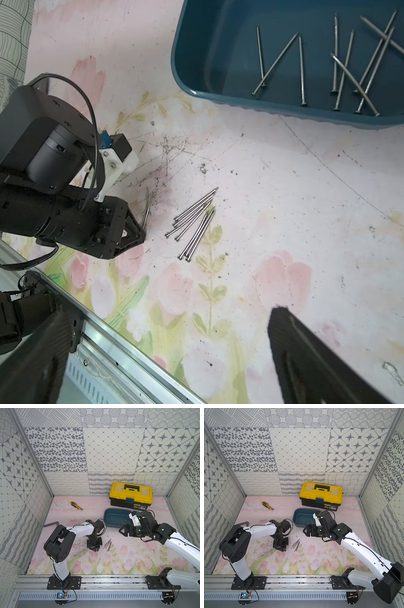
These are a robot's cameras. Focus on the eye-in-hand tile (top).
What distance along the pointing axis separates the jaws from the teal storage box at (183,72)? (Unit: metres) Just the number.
0.243
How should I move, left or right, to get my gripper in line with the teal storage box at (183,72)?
right
